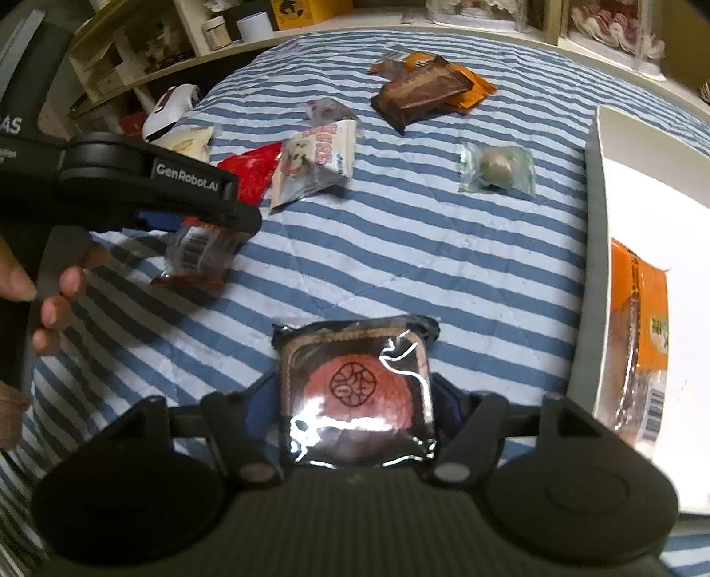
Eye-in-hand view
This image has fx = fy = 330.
What's nearer the camera in this picture, pixel (383,437) or pixel (591,268)?
=> pixel (383,437)
What's nearer the camera in this picture, pixel (590,191) or pixel (298,354)?
=> pixel (298,354)
What's nearer the camera in this picture, pixel (92,213) or pixel (499,337)?
=> pixel (92,213)
pixel (426,438) further than 210 mm from cam
Yes or no?
=> no
Checking: how far is pixel (298,354) from pixel (499,337), in mm?
=> 108 mm
Measure the straight-line distance from pixel (92,213) to pixel (383,437). I need it in mm.
=> 157 mm
